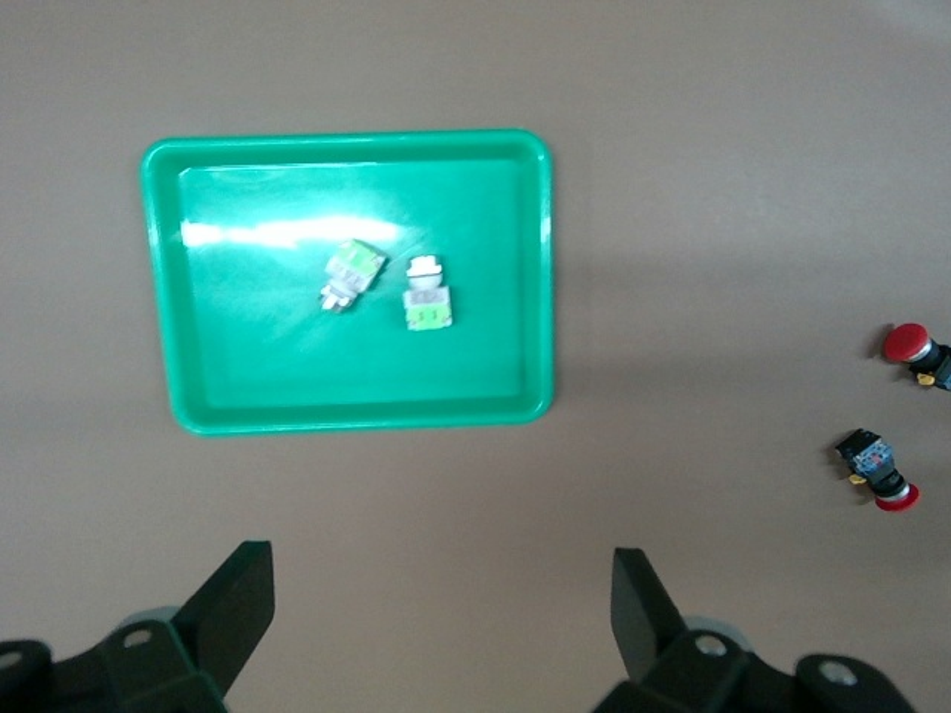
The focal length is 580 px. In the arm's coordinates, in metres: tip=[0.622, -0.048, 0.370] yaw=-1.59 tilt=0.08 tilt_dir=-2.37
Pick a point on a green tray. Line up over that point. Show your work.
Green tray: at (349, 149)
Where the gripper would land: (447, 373)
Error right in the image ≈ -0.075 m
Error up in the image ≈ 0.195 m
Image right, in the arm's axes = (cos(yaw), sin(yaw)) = (cos(-1.59), sin(-1.59)) = (-0.019, -1.000)
Image up, in the arm's axes = (-sin(yaw), cos(yaw)) = (1.000, -0.019)
Move = error right × image right + error up × image up = -0.075 × (-0.019, -1.000) + 0.195 × (1.000, -0.019) = (0.196, 0.071) m
Goal = tip + move = (0.622, -0.048) + (0.196, 0.071) = (0.818, 0.023) m
Length of the move = √(0.196² + 0.071²) = 0.208 m
Lined up to begin with (within 0.02 m)? 0.208 ≥ 0.02, so no
